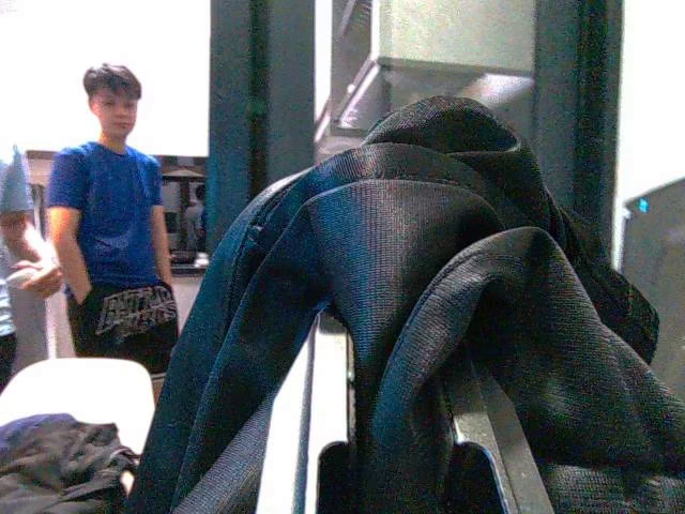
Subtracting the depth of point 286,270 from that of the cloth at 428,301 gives -1.3 inches.
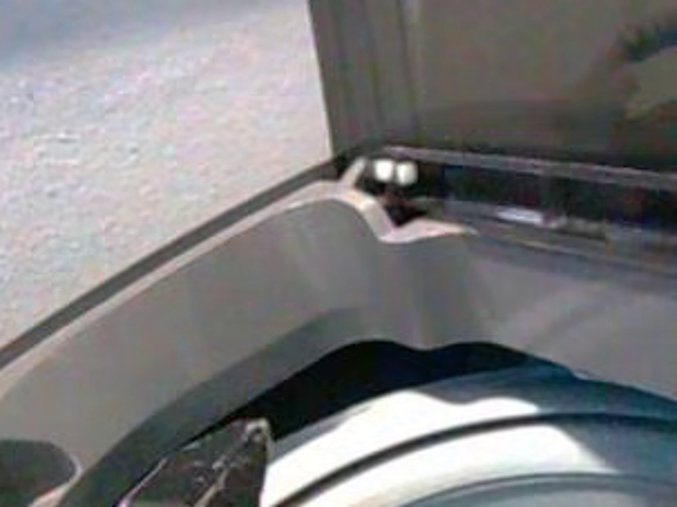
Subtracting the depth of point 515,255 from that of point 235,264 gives 3.3 inches.
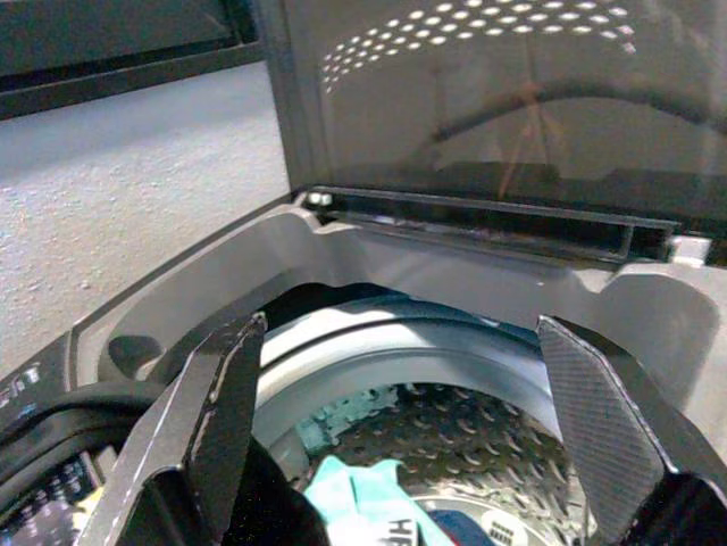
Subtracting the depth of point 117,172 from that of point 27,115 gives -3.0 inches.
